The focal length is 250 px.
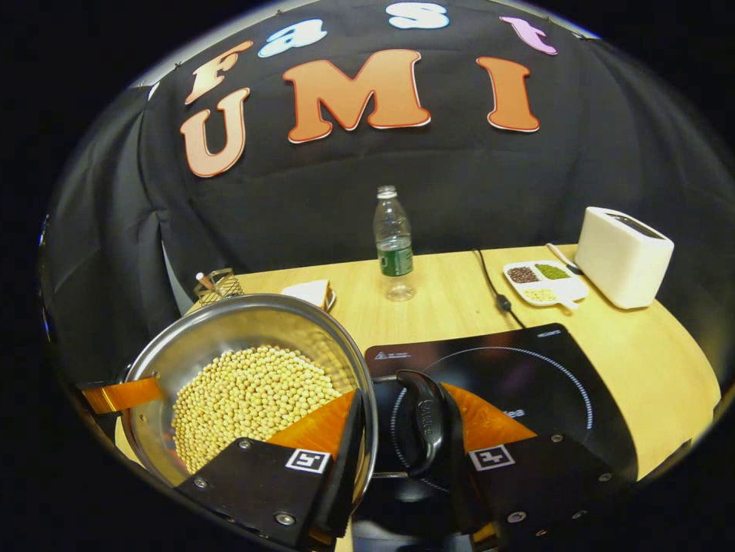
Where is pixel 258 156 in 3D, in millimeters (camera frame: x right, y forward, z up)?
(-293, 521, 348)

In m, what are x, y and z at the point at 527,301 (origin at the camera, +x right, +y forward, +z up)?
(0.264, 0.344, -0.048)

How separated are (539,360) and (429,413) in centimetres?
18.3

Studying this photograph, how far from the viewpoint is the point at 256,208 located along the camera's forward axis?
1.962 feet

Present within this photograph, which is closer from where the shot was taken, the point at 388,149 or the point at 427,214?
the point at 388,149

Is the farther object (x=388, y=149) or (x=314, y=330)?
(x=388, y=149)

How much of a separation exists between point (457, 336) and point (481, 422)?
10.47 inches

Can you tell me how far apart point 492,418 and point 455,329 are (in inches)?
10.86

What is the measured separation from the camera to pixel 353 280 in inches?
21.39

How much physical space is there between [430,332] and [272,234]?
0.515 metres

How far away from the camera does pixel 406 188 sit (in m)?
0.543

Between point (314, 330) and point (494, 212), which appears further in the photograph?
point (494, 212)

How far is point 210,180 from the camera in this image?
1.791ft

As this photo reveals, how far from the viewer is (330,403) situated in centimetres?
11.7

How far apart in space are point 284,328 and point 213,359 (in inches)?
4.33

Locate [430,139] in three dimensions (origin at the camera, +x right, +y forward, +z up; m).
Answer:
(0.135, 0.470, 0.360)

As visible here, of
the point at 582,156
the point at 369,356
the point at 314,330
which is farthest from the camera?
the point at 582,156

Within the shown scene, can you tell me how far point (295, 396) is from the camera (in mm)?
179

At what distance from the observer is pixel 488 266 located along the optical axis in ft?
1.579

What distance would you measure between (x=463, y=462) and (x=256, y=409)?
7.09 inches

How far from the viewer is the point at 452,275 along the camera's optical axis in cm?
48.3

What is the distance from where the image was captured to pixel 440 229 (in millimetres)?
585

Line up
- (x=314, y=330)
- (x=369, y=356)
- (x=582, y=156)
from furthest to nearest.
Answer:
(x=582, y=156), (x=369, y=356), (x=314, y=330)
